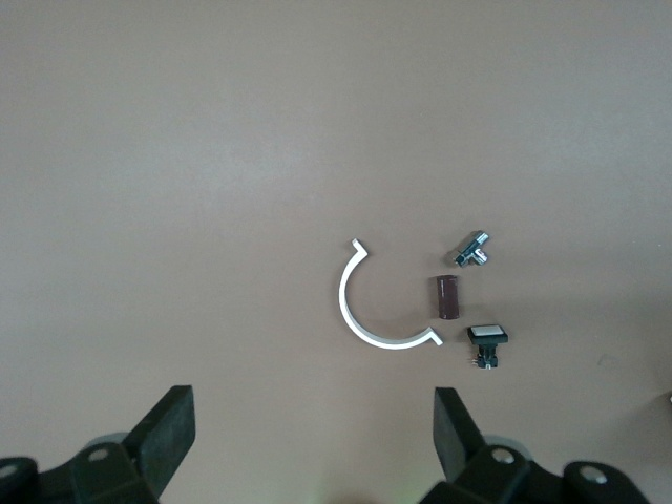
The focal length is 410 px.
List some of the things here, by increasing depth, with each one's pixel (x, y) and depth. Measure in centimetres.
1. dark brown cylinder: [447, 286], 58.7 cm
2. white curved plastic part: [401, 343], 60.4 cm

